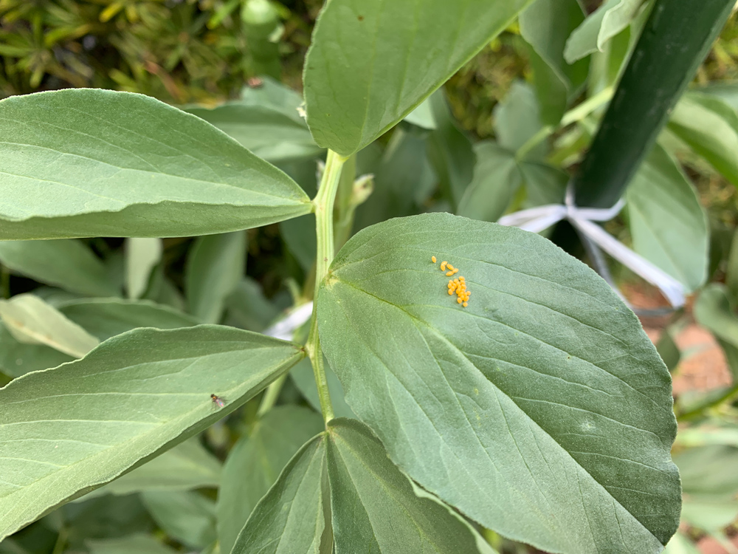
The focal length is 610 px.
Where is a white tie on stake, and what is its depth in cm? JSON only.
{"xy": [599, 238], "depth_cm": 16.0}
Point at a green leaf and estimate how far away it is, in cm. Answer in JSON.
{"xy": [668, 219], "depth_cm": 15.6}
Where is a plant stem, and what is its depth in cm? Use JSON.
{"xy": [322, 267], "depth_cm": 10.5}
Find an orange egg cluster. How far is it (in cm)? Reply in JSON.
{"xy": [455, 283], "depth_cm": 8.9}
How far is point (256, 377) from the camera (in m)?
0.10
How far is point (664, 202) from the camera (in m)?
0.16
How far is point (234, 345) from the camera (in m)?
0.10
